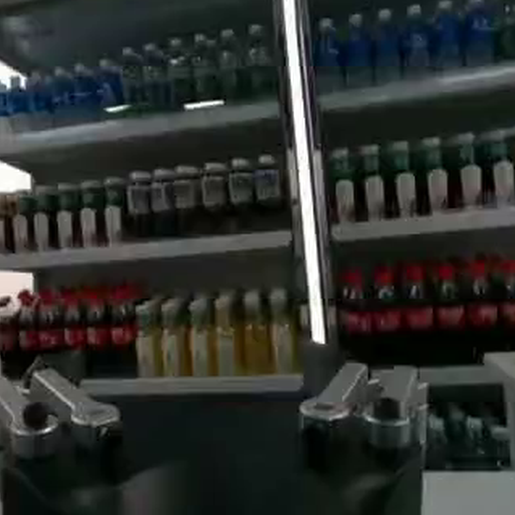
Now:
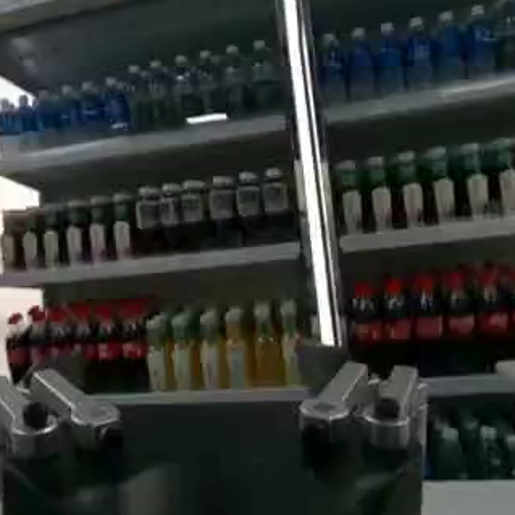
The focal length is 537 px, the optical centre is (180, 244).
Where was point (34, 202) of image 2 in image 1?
[25, 185]
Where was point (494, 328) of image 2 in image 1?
[483, 320]
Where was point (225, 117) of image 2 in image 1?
[220, 102]
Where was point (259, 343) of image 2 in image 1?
[248, 330]
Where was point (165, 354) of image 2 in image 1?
[154, 339]
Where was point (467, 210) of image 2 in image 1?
[460, 201]
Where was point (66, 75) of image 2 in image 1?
[60, 56]
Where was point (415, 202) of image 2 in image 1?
[408, 192]
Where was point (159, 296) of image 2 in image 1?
[149, 281]
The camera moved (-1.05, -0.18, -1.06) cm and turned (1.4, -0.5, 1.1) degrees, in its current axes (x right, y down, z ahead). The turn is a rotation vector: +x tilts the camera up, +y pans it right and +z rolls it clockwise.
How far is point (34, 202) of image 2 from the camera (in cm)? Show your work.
In image 1: (25, 185)
Lens distortion: small
With the camera's turn undone = (25, 185) rotated by (-1.4, 0.5, -1.1) degrees = (29, 201)
Disparity in x = 29 - 34 = -5 px, too small to triangulate
Depth by eye ≈ 226.6 cm
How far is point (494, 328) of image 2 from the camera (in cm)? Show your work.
In image 1: (483, 320)
Lens distortion: small
With the camera's turn undone = (483, 320) rotated by (-1.4, 0.5, -1.1) degrees = (492, 328)
Disparity in x = 492 - 494 = -2 px, too small to triangulate
Depth by eye ≈ 124.1 cm
